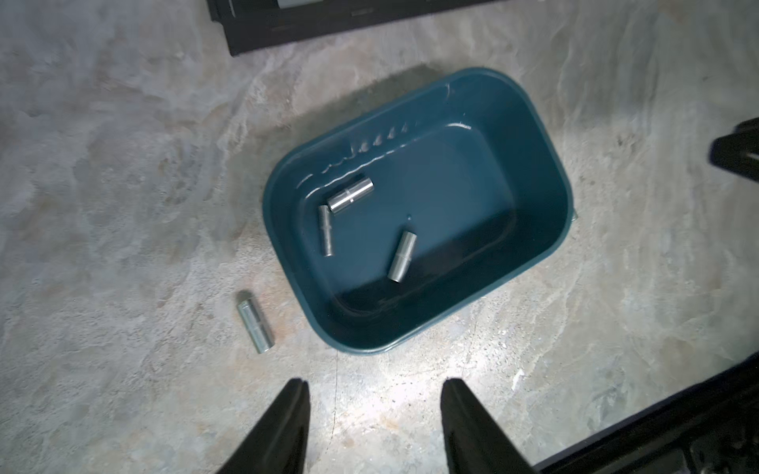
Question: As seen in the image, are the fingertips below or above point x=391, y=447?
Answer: above

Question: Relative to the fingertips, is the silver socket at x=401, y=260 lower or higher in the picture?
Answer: higher

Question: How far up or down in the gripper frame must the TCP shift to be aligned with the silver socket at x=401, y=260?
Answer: down 0.047 metres

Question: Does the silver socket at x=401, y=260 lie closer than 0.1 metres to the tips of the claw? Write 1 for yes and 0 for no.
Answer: 0

